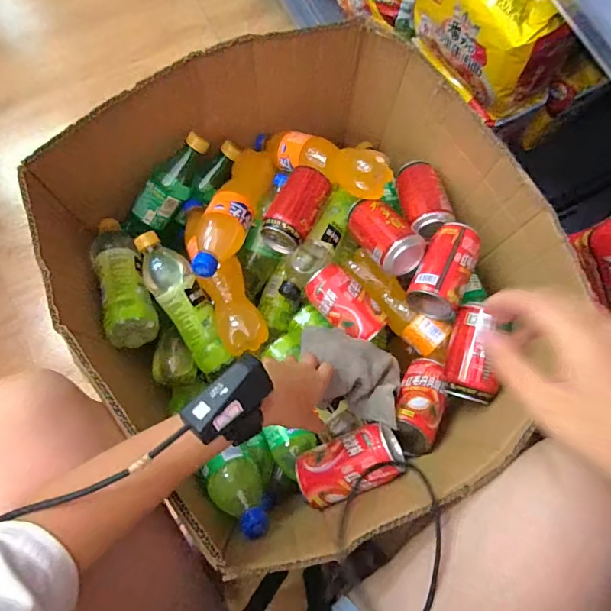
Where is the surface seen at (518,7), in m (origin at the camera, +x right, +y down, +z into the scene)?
(0.248, -0.347, 0.495)

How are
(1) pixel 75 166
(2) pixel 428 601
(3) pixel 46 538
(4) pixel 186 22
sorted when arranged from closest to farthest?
1. (3) pixel 46 538
2. (2) pixel 428 601
3. (1) pixel 75 166
4. (4) pixel 186 22

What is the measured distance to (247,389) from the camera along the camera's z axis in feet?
1.080

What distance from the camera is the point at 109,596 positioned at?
376 millimetres

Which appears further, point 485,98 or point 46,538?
point 485,98

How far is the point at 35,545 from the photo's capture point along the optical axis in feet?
0.902

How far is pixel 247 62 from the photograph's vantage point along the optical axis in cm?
55.6

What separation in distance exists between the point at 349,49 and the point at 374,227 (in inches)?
9.85

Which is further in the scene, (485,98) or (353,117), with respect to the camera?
(353,117)

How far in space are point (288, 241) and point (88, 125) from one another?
0.883ft

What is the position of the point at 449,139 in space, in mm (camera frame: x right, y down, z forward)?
(193, -223, 571)

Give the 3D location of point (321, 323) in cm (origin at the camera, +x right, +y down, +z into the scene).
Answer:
(2.2, 2.5, 59.6)

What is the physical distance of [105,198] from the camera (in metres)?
0.585

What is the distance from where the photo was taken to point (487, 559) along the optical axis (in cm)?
36.2

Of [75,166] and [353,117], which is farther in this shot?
[353,117]

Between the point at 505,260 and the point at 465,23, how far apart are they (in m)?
0.309

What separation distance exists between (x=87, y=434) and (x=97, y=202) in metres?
0.346

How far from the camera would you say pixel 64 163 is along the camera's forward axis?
1.613 feet

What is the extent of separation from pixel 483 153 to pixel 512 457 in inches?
14.15

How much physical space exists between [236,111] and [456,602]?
0.649m

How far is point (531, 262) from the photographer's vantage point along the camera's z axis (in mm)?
540

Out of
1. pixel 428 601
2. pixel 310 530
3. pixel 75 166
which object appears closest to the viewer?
pixel 428 601

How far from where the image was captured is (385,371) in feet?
1.776
